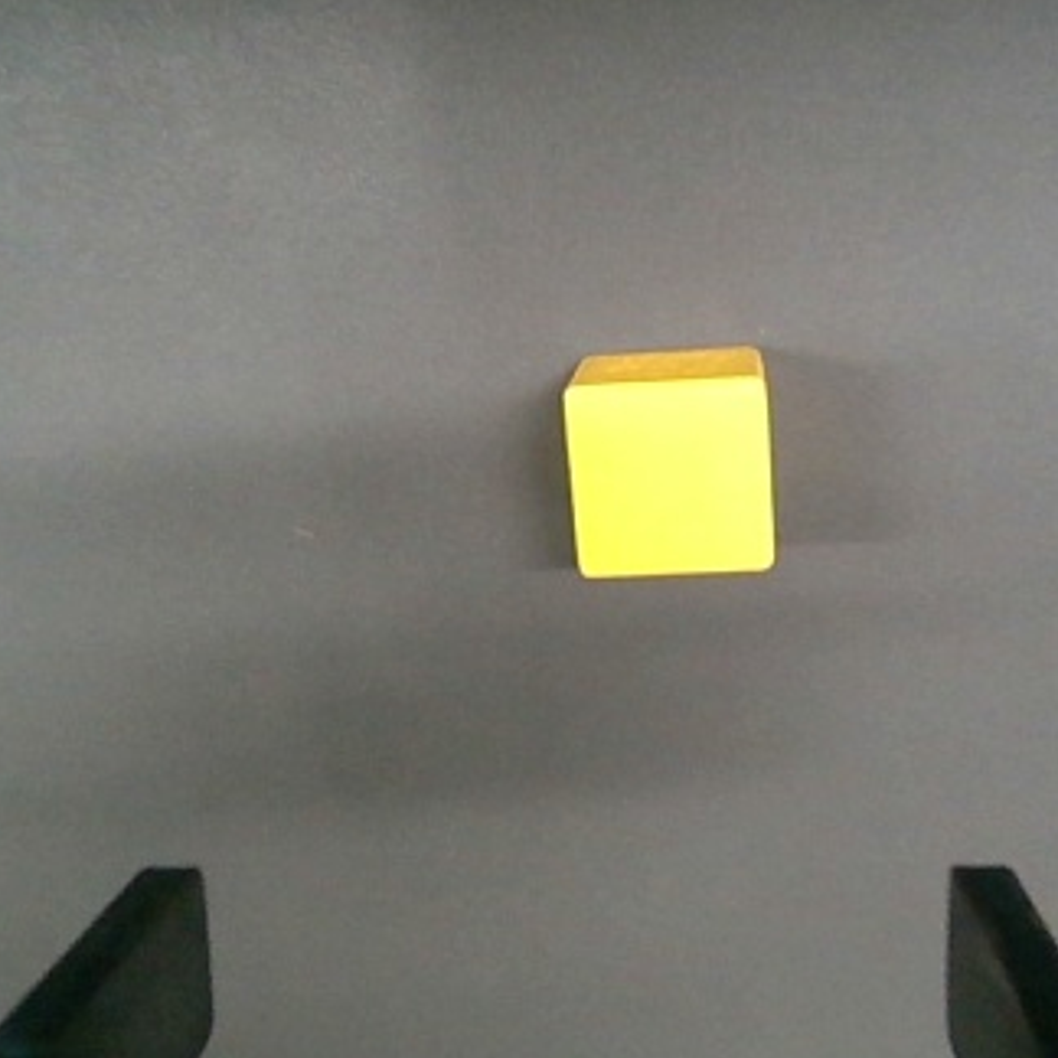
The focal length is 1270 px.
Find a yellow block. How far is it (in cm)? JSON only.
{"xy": [667, 426], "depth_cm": 30.9}
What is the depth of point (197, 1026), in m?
0.148
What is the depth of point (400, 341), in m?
0.359
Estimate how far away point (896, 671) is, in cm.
37.6
